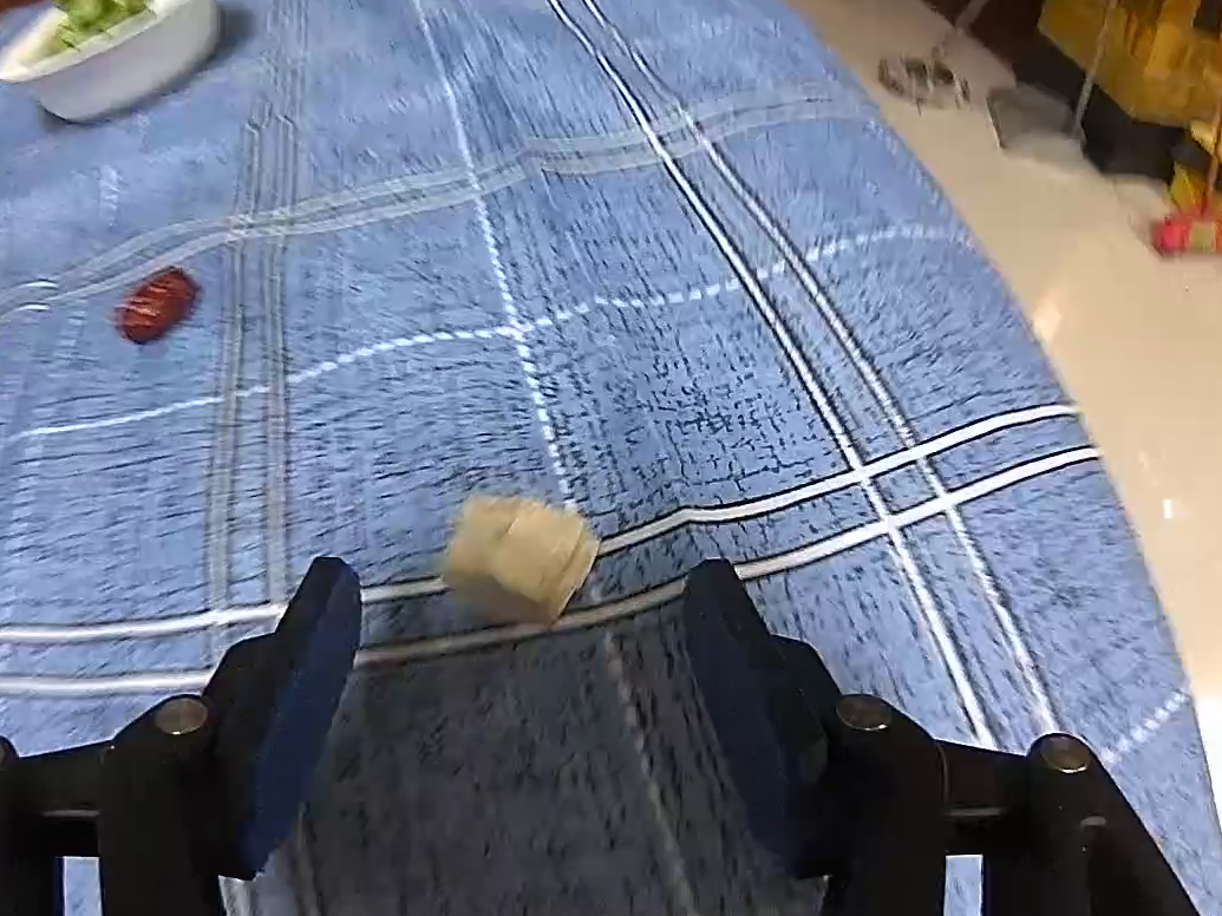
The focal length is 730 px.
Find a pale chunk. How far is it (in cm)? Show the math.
Location: (521, 557)
Edges: (450, 536), (584, 582)
Apparent size = sqrt((584 - 450)**2 + (582 - 536)**2) = 142 px
Real size ~ 2.8 cm
Depth = focal length * real size / apparent size = 730 * 2.8 / 142 = 14.4 cm
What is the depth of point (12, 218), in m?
0.285
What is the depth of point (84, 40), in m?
0.306
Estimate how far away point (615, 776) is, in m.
0.126
